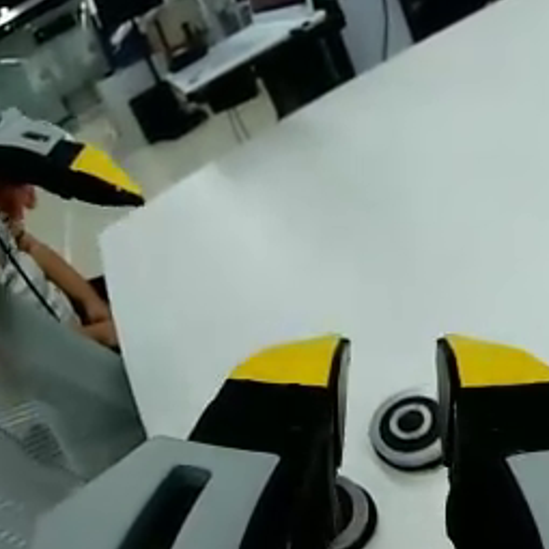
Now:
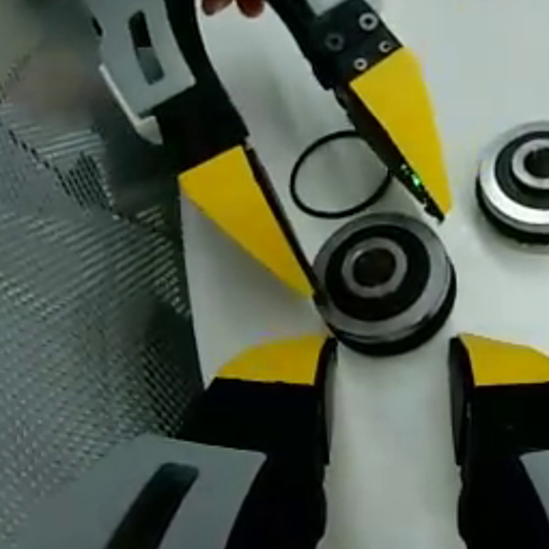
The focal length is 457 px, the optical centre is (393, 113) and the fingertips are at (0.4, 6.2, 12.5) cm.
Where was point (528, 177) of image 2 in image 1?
[402, 433]
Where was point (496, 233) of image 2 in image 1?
[391, 468]
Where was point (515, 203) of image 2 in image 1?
[397, 450]
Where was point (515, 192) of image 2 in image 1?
[395, 443]
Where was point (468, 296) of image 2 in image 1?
[385, 510]
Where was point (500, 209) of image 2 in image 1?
[388, 454]
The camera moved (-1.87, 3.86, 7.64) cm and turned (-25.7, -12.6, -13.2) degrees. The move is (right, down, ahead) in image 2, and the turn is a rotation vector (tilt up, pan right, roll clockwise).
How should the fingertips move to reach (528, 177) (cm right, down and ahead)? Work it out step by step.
Same point in image 1: (402, 433)
Lens distortion: too large to triangulate
Depth by eye: about 13.3 cm
Right of the camera: about 4.1 cm
Down from the camera: about 1.9 cm
From the fingertips = (right, down, depth) - fingertips = (4.1, 1.9, 13.3) - (0.4, 6.2, 12.5) = (3.7, -4.3, 0.8) cm
Between the fingers? no
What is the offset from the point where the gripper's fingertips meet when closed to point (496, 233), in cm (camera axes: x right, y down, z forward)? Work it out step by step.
Same point in image 1: (391, 468)
Lens distortion: too large to triangulate
Depth by eye: about 14.6 cm
Right of the camera: about 3.4 cm
Down from the camera: about 4.0 cm
From the fingertips = (right, down, depth) - fingertips = (3.4, 4.0, 14.6) - (0.4, 6.2, 12.5) = (3.0, -2.2, 2.1) cm
Between the fingers? no
